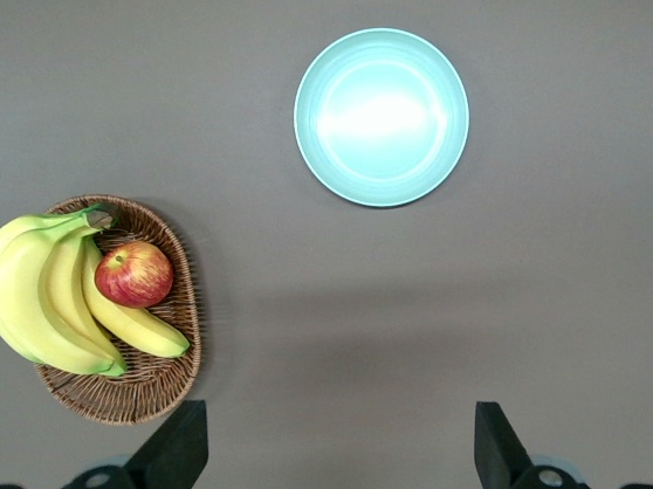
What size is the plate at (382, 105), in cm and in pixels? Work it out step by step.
Actual size ≈ 19.9 cm
Opposite edges: (381, 28), (381, 206)
Apparent size = 206 − 28 = 178 px
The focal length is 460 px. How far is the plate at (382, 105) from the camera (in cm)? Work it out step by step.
Depth = focal length × actual size / apparent size = 460 × 19.9 / 178 = 51.4 cm
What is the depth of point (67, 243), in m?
0.48
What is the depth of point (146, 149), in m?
0.54
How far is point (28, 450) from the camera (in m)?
0.59
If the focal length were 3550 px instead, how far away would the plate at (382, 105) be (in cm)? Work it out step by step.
Depth = focal length × actual size / apparent size = 3550 × 19.9 / 178 = 396.9 cm
